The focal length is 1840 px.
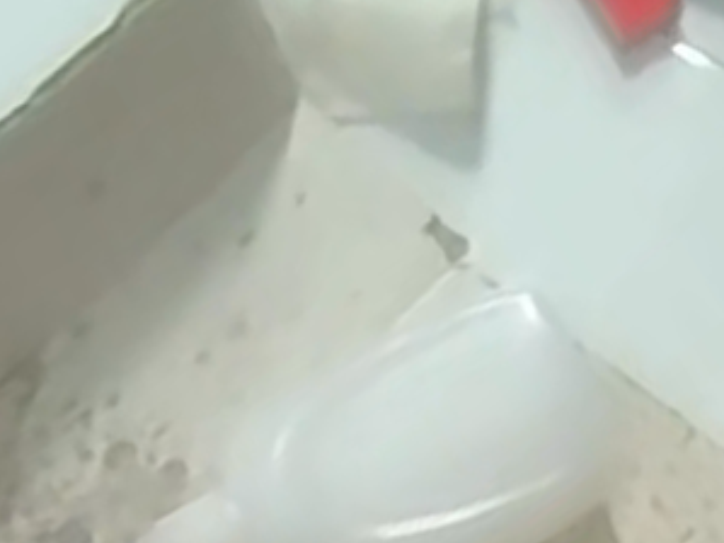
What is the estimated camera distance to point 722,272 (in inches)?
14.35

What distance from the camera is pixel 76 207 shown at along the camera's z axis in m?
0.328

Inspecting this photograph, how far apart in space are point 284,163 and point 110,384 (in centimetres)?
5.4

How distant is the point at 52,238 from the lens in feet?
1.074

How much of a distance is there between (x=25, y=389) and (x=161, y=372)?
0.025 meters

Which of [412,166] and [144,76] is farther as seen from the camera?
[412,166]

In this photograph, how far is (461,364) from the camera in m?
0.314

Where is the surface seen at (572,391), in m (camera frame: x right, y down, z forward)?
(0.037, 0.021, 0.322)

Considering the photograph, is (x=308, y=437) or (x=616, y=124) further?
(x=616, y=124)

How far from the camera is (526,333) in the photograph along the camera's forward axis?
320mm

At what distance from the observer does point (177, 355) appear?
34.4cm

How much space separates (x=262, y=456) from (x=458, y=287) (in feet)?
0.208

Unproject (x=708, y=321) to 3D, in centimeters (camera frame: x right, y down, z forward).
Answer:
(6.9, 1.0, 36.4)

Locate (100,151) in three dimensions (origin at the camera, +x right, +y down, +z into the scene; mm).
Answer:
(-46, -21, 326)

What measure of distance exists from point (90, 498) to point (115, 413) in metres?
0.016

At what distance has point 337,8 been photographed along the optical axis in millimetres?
362

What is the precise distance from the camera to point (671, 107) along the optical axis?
0.370 metres

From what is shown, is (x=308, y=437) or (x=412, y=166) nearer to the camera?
(x=308, y=437)

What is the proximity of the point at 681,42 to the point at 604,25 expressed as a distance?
0.016 metres

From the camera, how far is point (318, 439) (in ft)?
1.001
